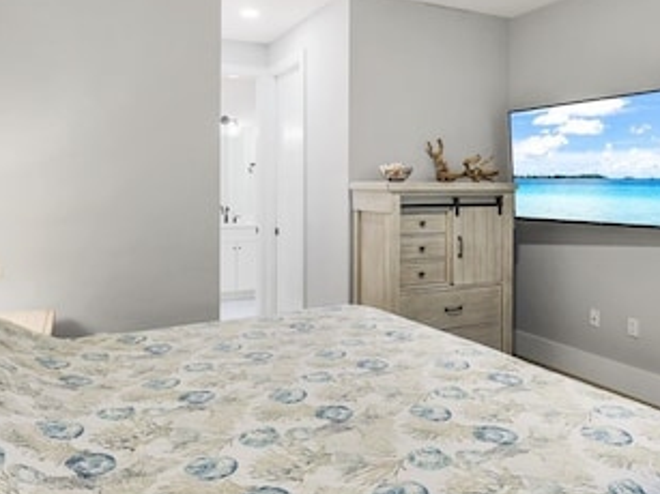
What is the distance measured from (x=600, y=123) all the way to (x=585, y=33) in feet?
2.27

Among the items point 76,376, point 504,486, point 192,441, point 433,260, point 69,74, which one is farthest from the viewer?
point 433,260

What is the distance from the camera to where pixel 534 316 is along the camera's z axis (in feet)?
14.0

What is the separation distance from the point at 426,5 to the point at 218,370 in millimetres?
3126

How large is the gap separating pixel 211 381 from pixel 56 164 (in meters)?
1.84

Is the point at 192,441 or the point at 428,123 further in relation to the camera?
the point at 428,123

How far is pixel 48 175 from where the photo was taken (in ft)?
9.68

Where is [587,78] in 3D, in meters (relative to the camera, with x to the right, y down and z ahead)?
(1.67, -1.10, 3.65)

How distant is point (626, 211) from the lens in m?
3.33

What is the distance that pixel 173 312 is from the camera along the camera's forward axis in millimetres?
3299

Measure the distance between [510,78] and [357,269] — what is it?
1.88 metres

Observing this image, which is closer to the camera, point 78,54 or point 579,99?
point 78,54

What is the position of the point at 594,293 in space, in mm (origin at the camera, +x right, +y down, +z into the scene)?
(1706, 279, 3779)

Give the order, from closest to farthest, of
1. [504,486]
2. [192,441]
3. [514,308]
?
[504,486], [192,441], [514,308]

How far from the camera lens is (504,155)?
4314 mm

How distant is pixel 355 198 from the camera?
377 cm

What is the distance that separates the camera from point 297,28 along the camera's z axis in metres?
4.39

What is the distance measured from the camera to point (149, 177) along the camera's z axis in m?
3.18

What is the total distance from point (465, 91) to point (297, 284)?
6.38 feet

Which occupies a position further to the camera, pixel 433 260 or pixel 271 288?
pixel 271 288

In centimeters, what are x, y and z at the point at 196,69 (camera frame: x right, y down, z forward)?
(-74, -101, 322)

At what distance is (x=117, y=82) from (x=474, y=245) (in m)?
2.31

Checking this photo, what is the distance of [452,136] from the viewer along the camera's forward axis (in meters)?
4.11
